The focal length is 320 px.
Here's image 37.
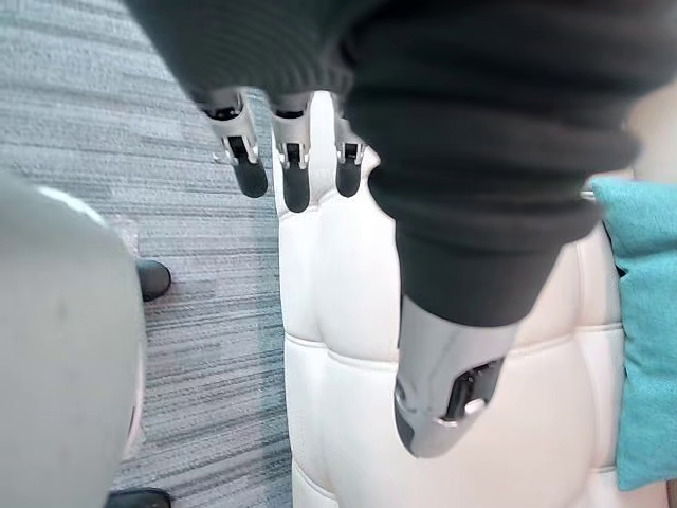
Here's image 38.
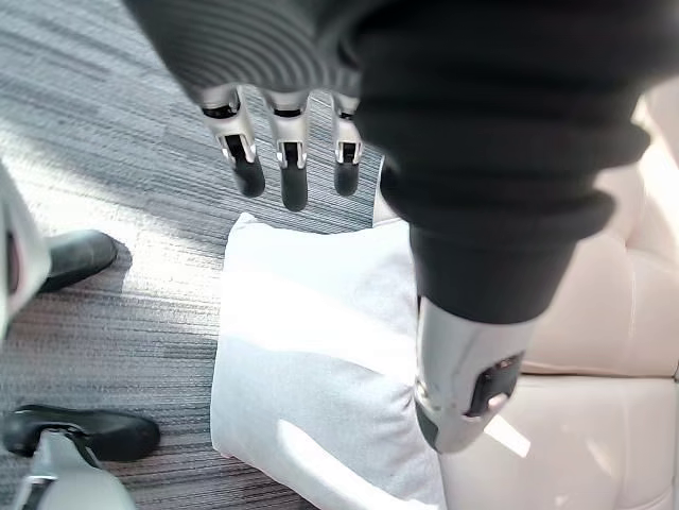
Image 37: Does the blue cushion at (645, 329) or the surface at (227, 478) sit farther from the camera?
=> surface at (227, 478)
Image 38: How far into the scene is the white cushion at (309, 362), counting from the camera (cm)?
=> 35.8
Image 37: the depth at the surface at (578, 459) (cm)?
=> 37.0
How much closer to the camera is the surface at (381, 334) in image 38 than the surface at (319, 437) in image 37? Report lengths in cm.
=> 14.0
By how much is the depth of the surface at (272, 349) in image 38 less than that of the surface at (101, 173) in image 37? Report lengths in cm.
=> 13.3
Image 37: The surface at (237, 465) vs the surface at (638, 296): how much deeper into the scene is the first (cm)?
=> 14.9
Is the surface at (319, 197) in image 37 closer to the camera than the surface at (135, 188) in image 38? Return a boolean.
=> true
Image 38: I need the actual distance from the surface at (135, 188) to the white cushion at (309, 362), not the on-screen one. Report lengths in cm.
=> 40.5
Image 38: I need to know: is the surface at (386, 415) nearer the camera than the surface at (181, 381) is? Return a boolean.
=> true
